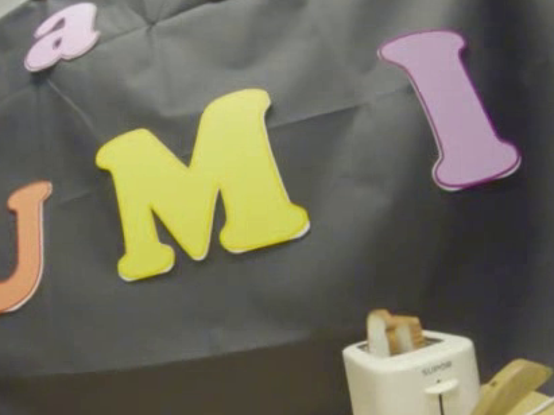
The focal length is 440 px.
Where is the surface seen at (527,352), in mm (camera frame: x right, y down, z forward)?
(425, 236, 611)

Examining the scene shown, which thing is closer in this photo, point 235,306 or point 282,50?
point 235,306

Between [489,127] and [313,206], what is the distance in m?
0.333

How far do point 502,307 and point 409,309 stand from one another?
0.523 ft

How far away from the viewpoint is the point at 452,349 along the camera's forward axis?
17.32 inches

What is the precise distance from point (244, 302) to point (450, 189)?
388 millimetres

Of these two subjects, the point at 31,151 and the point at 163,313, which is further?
the point at 31,151

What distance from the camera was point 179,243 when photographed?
747 mm

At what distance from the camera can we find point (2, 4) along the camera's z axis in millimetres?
1676

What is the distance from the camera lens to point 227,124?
77.5 centimetres

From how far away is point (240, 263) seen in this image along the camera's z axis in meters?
0.716

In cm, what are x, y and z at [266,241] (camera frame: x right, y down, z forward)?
(-1.6, 6.1, 70.8)

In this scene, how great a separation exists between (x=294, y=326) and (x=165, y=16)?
792 mm

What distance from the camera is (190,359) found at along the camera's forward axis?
0.689 meters

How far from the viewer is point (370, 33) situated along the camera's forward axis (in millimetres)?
755

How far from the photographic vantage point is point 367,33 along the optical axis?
756 millimetres

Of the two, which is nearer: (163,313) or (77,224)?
(163,313)

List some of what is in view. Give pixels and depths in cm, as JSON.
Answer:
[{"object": "white toaster", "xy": [411, 395], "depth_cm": 42.3}, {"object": "wooden spoon", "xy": [487, 412], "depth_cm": 21.6}]
